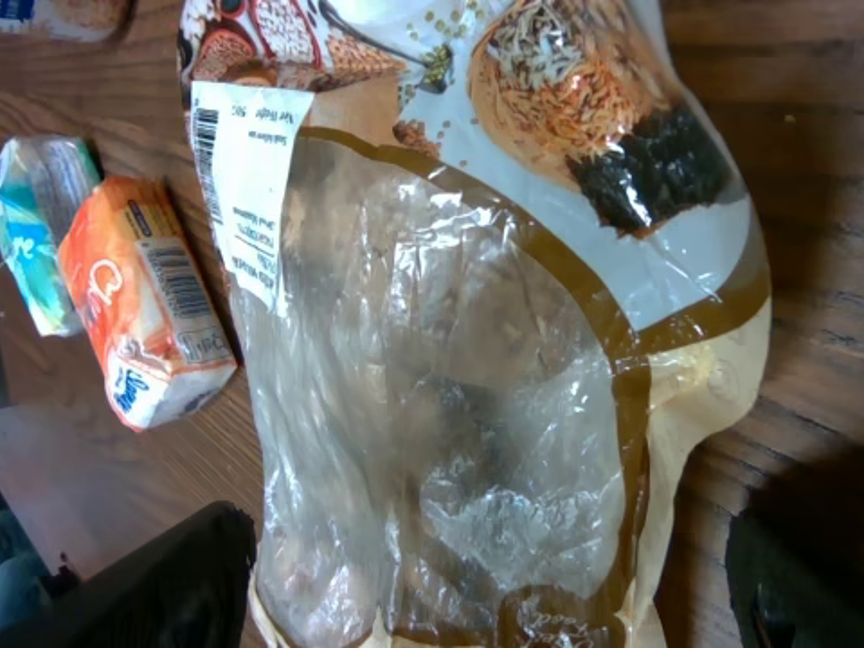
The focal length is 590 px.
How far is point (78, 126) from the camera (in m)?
0.247
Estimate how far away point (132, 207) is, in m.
0.189
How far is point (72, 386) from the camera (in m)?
0.342
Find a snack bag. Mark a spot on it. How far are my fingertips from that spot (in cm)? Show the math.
Where the fingertips would meet: at (501, 536), depth ≈ 9.5 cm
Snack bag: at (137, 290), depth ≈ 18.2 cm
Ahead = object depth − fingertip depth = 18.2 − 9.5 = 8.7 cm
Right of the fingertips ≈ -11.4 cm
Down from the fingertips ≈ -4.5 cm
Distance = √(ahead² + right² + down²) = √(8.7² + (-11.4)² + (-4.5)²) = 15.0 cm
